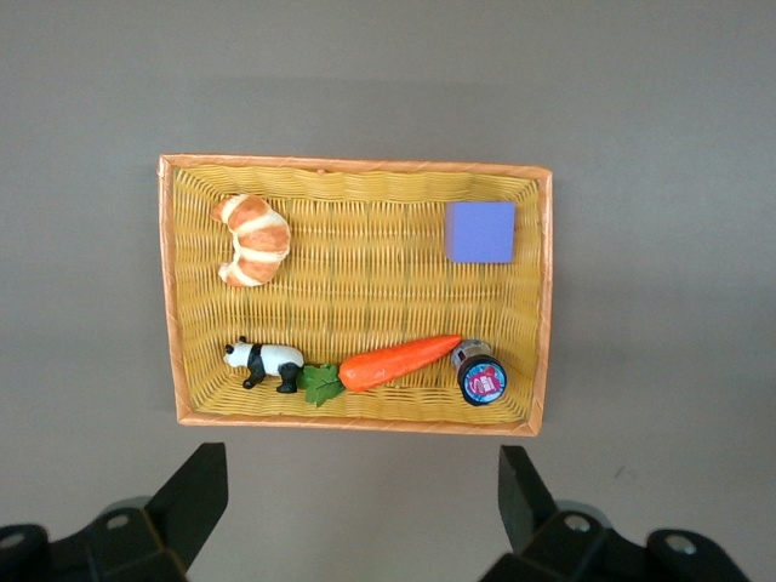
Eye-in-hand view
From one end to the other, the orange-yellow tray basket seen at (351, 230) is roughly 39.5 cm.
The breadth of the orange-yellow tray basket seen at (351, 230) is about 27.5 cm.
From where the picture was taken, the orange-yellow tray basket seen at (351, 230) is about 53.3 cm away.
